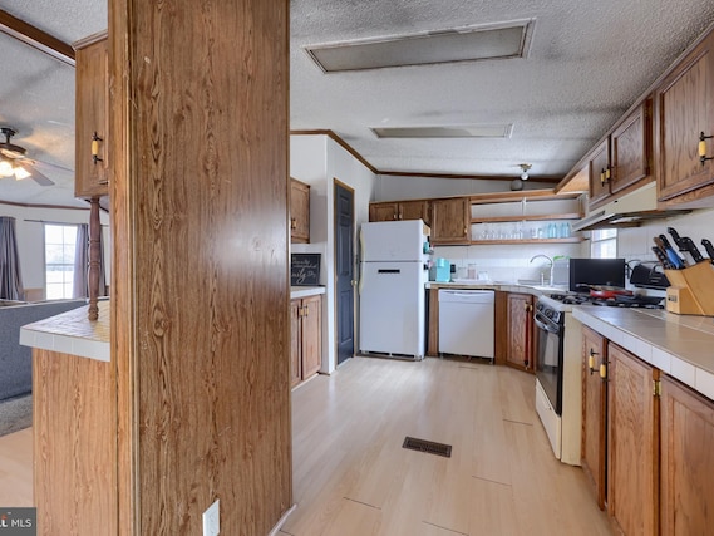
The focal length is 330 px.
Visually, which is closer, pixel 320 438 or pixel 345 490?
pixel 345 490

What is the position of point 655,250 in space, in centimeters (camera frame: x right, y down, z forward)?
(147, -9, 168)

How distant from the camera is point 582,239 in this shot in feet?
12.9

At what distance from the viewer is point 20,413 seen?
2468mm

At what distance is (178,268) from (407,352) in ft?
10.7

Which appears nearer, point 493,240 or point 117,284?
point 117,284

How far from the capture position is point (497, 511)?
1534 millimetres

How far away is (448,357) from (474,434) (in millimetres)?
1789

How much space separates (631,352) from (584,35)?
1.70 meters

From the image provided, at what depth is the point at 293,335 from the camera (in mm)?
2963

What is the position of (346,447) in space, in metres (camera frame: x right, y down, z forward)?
(-0.06, 1.11, 2.07)

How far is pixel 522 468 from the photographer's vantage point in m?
1.85

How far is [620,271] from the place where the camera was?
2.65 meters

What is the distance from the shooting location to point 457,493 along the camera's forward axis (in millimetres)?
1644

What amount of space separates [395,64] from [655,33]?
1.38 metres

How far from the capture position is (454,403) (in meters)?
2.69

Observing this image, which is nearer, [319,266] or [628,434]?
[628,434]

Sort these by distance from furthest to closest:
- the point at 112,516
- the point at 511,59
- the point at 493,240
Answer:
the point at 493,240
the point at 511,59
the point at 112,516

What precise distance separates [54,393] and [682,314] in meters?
2.61

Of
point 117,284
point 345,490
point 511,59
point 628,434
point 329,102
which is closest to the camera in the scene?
point 117,284

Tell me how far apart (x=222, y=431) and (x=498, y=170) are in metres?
4.33

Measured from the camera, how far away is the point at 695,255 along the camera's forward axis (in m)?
1.62

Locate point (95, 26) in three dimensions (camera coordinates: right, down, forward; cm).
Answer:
(-143, -131, 180)
